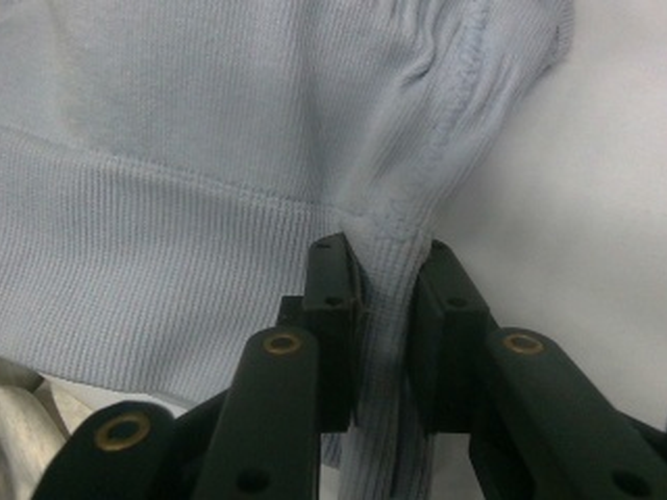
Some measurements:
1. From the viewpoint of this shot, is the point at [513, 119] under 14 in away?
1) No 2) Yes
2
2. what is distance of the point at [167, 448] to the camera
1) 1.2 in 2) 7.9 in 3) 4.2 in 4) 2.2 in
4
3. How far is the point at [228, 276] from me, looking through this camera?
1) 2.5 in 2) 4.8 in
2
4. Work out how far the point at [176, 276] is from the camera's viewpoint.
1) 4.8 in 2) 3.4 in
1
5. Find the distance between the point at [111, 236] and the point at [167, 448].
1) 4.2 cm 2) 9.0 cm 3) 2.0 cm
2
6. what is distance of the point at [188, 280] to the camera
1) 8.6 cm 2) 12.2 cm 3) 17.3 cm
2
